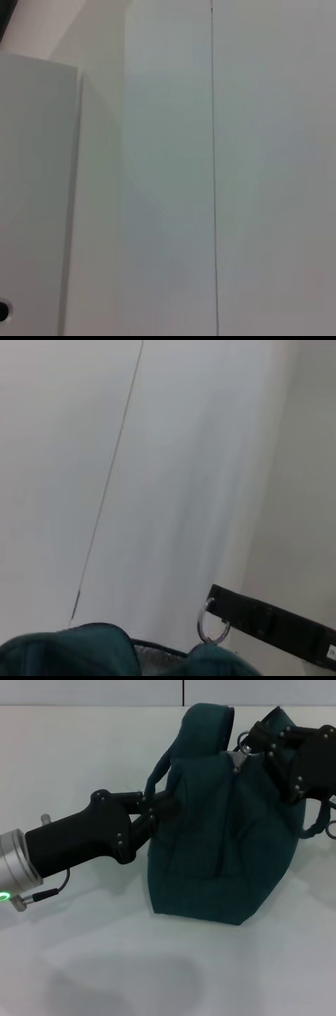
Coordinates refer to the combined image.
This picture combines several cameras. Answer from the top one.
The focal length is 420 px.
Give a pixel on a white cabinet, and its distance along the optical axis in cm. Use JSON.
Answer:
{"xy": [9, 175], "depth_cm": 132.7}

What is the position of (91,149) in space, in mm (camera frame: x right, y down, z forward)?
(-230, -56, 1278)

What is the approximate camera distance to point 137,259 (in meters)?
0.930

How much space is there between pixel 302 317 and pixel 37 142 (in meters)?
1.065

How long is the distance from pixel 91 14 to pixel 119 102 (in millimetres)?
473

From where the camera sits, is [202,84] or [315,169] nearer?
[315,169]

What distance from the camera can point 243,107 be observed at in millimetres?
684

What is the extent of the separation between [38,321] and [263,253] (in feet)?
3.000

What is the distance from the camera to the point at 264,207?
61.4 centimetres

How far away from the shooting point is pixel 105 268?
1.075m

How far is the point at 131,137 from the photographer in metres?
1.040

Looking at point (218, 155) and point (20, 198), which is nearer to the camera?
point (218, 155)

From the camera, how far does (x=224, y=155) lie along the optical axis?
27.99 inches

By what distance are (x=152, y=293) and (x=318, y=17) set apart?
0.585 m

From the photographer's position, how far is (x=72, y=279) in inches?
50.29

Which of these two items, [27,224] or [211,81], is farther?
[27,224]

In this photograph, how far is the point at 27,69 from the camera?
4.620 ft

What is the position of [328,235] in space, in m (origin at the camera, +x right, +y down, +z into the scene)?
(0.196, 0.082, 0.516)
